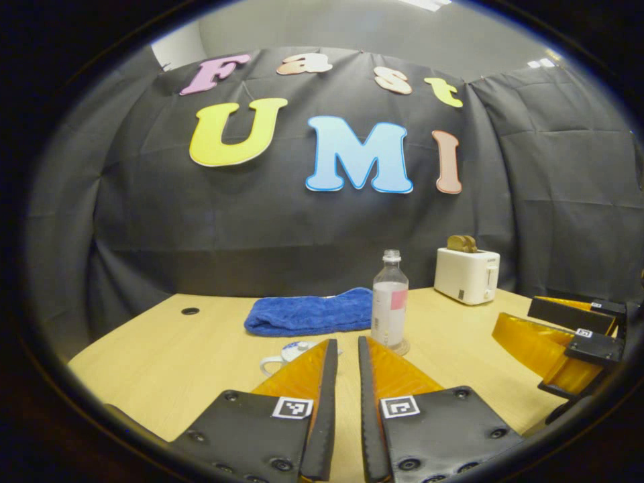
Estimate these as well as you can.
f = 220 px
Query: What's the camera depth reading for the point at (293,286) (m)? Round it. Number only.
Result: 0.68
Query: quick check: the point at (220,327) or the point at (424,238) closer to cam?
Result: point at (220,327)
Query: does the camera sit more than 0.34 m from the point at (246,170)
Reply YES or NO.
Result: YES
Query: distance from the point at (293,286) to the point at (349,143) (m)? Round it. Number only.
Result: 0.59
